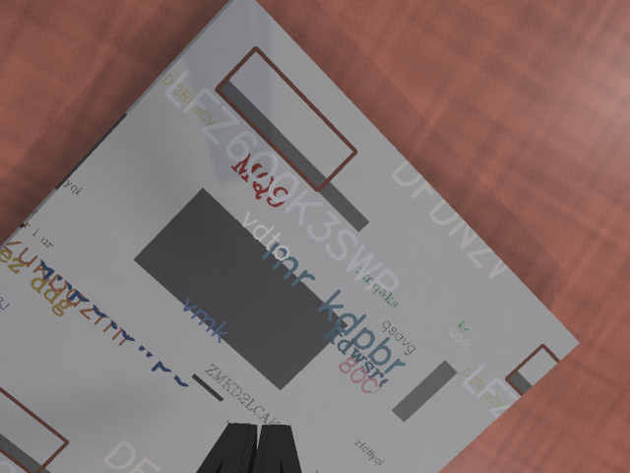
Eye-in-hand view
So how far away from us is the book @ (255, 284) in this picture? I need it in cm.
about 13.8 cm
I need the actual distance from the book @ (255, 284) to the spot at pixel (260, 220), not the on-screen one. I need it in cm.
about 1.7 cm
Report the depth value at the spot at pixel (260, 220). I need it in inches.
about 5.3 in
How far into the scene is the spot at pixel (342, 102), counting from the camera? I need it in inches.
about 5.1 in
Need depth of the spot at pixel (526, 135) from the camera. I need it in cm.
about 14.6 cm
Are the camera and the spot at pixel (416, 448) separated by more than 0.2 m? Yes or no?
no
